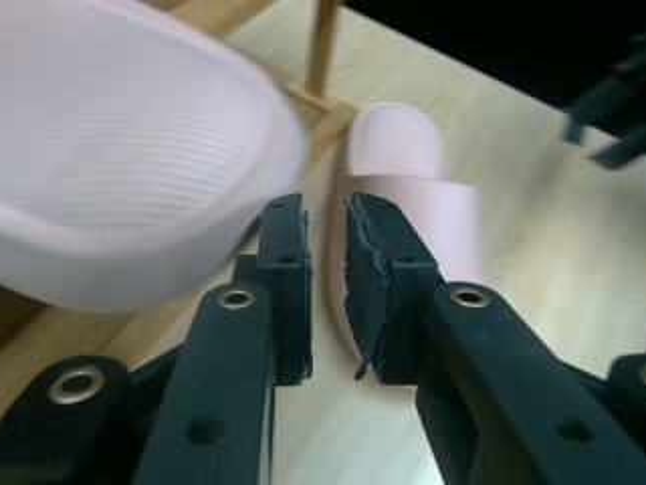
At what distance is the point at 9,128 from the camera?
0.420 feet

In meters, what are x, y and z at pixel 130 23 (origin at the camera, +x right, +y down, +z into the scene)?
(-0.074, -0.084, 0.163)

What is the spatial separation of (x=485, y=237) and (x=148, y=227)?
32.0 cm

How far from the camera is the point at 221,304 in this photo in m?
0.075

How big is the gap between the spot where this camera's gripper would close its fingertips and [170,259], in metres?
0.046

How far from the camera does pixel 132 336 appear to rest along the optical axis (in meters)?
0.287

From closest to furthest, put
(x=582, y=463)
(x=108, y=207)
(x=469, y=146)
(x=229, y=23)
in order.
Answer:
(x=582, y=463) → (x=108, y=207) → (x=229, y=23) → (x=469, y=146)

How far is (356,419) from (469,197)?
16.5cm

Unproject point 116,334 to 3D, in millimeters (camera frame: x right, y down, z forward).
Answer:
(-141, 62, 289)

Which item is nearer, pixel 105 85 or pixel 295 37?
pixel 105 85

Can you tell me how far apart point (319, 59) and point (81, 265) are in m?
0.343

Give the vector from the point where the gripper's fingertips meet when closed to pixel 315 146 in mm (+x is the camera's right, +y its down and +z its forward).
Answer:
(-5, -82, 288)

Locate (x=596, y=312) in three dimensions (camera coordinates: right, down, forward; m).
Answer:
(0.216, 0.055, 0.359)

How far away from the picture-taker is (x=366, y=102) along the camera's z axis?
0.448 meters

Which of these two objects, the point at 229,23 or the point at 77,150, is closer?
the point at 77,150

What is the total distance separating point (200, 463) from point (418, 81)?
0.488 m

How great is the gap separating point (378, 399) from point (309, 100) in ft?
0.920

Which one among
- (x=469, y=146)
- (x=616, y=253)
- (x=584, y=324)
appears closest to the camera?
(x=584, y=324)

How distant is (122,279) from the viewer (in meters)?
0.124

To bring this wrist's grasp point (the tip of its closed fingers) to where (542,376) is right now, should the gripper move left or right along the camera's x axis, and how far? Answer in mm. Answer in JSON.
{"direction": "right", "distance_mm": 31}

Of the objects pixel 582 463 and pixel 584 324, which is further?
pixel 584 324

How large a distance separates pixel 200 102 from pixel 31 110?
0.053 meters

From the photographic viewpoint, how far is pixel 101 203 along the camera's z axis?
4.47 inches

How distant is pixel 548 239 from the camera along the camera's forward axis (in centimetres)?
39.0

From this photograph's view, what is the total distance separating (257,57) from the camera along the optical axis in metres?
0.460

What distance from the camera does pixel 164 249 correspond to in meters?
0.124

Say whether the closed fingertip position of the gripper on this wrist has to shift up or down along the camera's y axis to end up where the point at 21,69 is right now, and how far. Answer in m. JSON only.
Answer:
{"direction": "up", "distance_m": 0.054}
